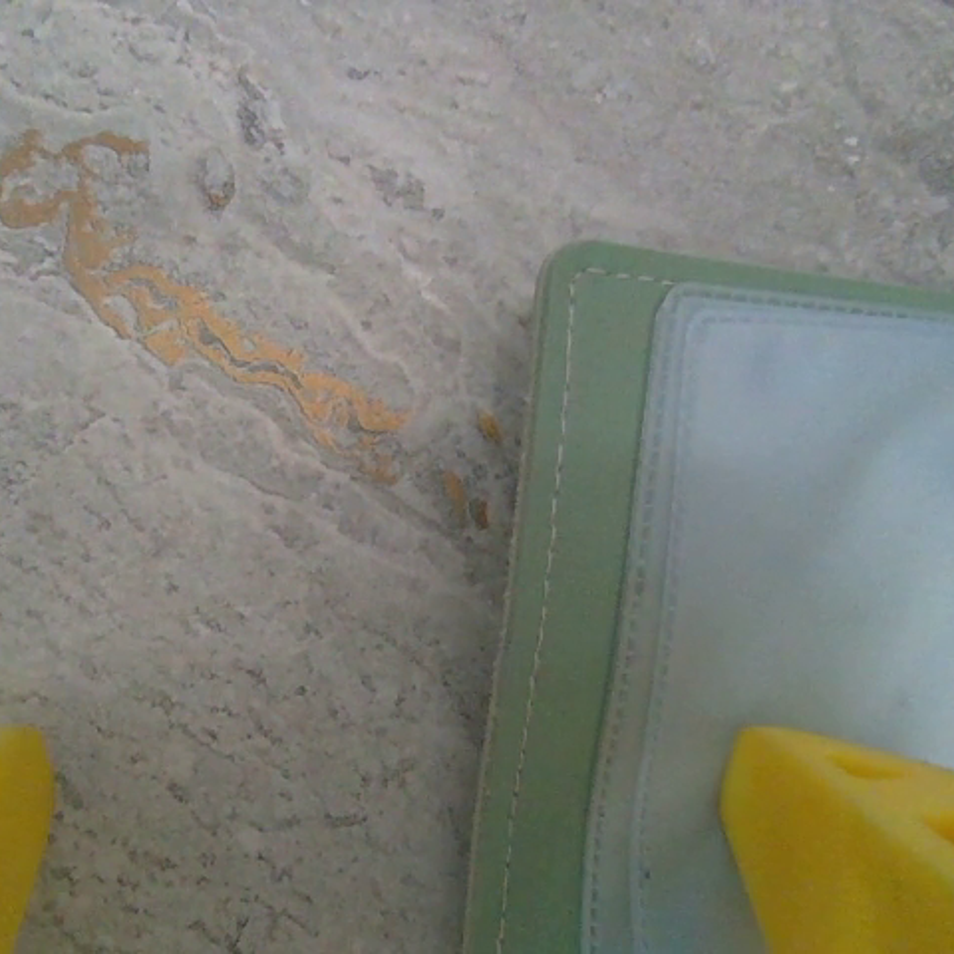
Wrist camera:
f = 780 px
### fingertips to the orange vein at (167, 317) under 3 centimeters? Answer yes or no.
No.

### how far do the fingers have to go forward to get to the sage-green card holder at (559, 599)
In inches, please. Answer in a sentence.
The forward offset of the sage-green card holder at (559, 599) from the gripper's fingertips along the approach axis is 0.3 inches.

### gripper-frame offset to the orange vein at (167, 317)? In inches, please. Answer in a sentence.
Measured from the fingertips in the gripper's frame, the orange vein at (167, 317) lies 1.1 inches left, 1.9 inches up and 1.2 inches forward.

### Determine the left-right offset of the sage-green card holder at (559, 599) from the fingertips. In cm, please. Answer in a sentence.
Seen from the wrist camera, the sage-green card holder at (559, 599) is offset from the fingertips by 2.0 centimeters right.

